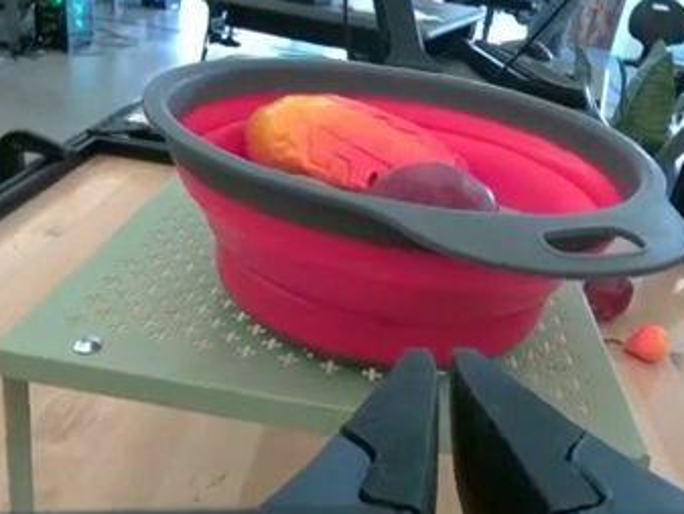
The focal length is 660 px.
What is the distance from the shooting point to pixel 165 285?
27.8 cm

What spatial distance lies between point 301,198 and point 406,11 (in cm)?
70.2

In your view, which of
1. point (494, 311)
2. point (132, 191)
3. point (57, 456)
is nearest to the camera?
point (494, 311)

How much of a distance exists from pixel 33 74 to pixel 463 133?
4713mm

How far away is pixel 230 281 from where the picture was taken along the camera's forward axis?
250 mm

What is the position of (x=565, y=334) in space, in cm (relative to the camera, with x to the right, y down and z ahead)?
(9.8, 3.4, 28.3)

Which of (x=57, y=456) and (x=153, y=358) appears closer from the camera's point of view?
(x=153, y=358)

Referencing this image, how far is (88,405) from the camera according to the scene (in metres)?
0.43

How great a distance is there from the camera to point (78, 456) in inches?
15.34

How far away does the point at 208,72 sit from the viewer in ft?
0.96

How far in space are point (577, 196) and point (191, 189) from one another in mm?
167

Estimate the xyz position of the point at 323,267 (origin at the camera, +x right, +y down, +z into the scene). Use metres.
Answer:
(-0.005, 0.003, 0.200)

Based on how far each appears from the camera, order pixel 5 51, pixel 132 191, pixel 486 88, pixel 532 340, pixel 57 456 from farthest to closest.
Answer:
pixel 5 51 → pixel 132 191 → pixel 57 456 → pixel 486 88 → pixel 532 340

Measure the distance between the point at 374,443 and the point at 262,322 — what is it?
179mm

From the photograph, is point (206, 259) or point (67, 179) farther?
point (67, 179)

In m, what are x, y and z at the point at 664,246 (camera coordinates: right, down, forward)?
(0.091, -0.003, 0.180)

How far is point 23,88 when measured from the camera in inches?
161.88

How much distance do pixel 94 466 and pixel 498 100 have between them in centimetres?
30.4

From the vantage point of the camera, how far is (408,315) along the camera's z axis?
0.21 m

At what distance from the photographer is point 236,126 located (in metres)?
0.31

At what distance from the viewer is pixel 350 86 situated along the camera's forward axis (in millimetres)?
344

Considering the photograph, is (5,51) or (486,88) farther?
(5,51)

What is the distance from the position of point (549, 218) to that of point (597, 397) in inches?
3.98
